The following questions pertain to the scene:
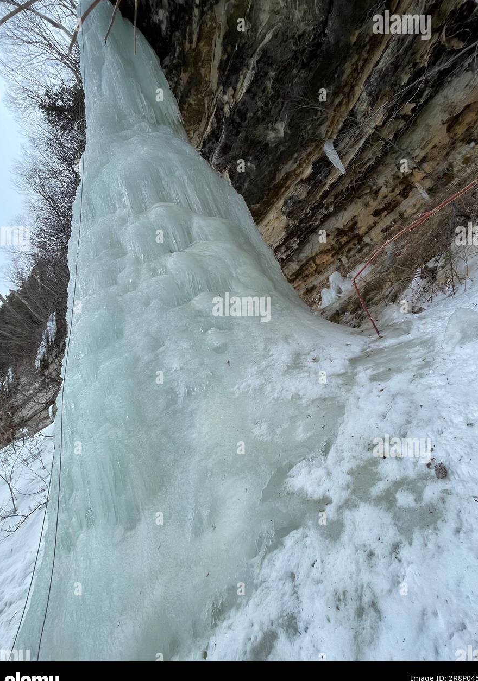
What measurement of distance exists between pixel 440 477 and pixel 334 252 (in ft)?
11.3

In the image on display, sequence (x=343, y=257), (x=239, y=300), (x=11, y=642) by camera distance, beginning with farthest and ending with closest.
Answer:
(x=343, y=257)
(x=11, y=642)
(x=239, y=300)

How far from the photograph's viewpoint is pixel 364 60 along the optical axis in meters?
3.02

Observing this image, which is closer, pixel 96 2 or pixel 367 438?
pixel 367 438

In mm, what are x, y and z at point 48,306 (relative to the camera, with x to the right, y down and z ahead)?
(-5083, -906, 9175)

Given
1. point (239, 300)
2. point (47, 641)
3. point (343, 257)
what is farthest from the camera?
point (343, 257)

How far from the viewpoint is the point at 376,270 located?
3.67 metres

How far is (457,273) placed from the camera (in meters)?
2.62

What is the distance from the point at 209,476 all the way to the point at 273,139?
3414mm

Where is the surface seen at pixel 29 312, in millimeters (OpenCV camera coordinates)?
(-6018, -807, 9913)

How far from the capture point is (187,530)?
1.65 m

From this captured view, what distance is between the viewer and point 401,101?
10.4 ft

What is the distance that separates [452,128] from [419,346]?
259cm

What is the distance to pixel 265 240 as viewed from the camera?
447 centimetres

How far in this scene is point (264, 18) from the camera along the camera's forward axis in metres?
2.81

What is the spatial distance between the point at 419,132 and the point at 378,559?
3734 millimetres

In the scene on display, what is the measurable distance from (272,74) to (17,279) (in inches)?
400

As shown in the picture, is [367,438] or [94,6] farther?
[94,6]

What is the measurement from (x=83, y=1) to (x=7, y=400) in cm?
819

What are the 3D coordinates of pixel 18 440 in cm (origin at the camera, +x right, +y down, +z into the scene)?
(-431, 195, 680)

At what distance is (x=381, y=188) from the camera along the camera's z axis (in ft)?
12.2

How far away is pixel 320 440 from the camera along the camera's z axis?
5.55 ft

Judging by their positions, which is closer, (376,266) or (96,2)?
(96,2)
